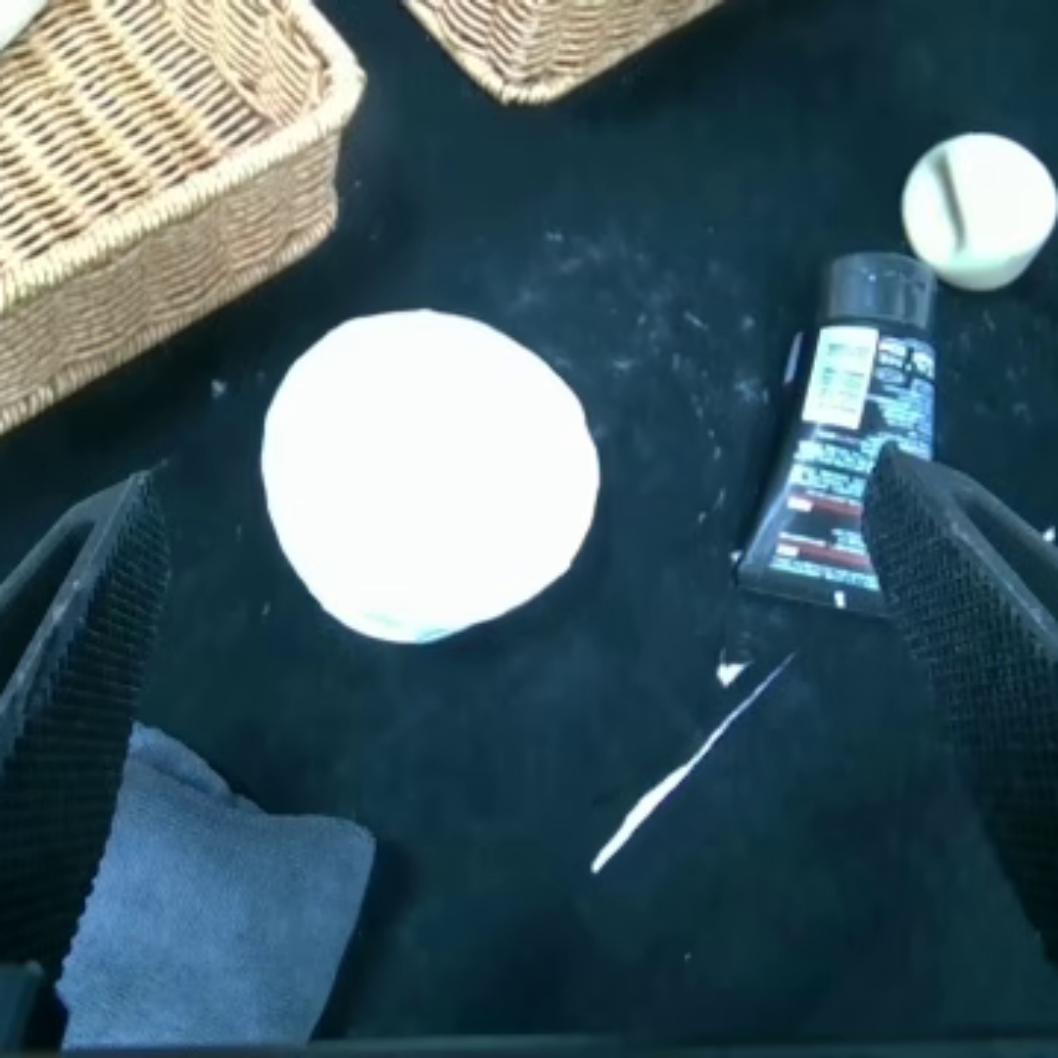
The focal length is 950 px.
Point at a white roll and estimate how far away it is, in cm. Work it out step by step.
Pixel: (427, 456)
Opposite edges: (273, 527), (580, 408)
Apparent size = √((580 - 273)² + (527 - 408)²) = 329 px
Physical size ≈ 10.5 cm
Distance from the camera = focal length × physical size / apparent size = 950 × 10.5 / 329 = 30.3 cm
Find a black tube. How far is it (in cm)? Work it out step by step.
Pixel: (856, 380)
Opposite edges: (812, 601), (896, 256)
Apparent size = √((896 - 812)² + (601 - 256)²) = 355 px
Physical size ≈ 12.9 cm
Distance from the camera = focal length × physical size / apparent size = 950 × 12.9 / 355 = 34.5 cm
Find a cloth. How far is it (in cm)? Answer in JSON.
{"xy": [216, 921], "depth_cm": 23.0}
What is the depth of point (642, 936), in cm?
28.9
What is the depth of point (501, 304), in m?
0.360
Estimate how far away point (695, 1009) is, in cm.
28.4
